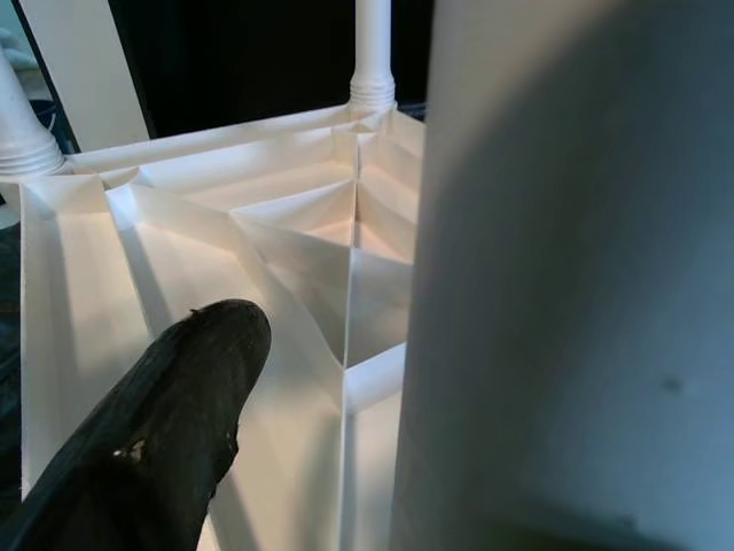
[request] the depth at pixel 724,342 (metres)? No need to be exact.
[reply] 0.05
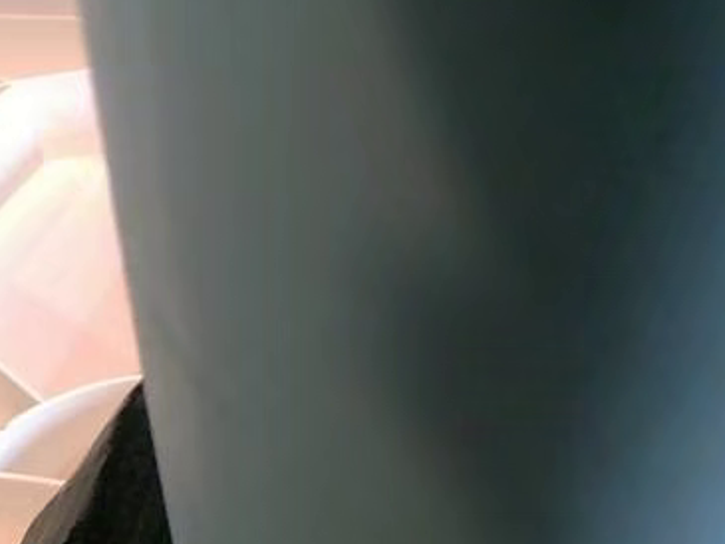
[request] the depth at pixel 477,463 (metres)? No need to be exact.
[reply] 0.05
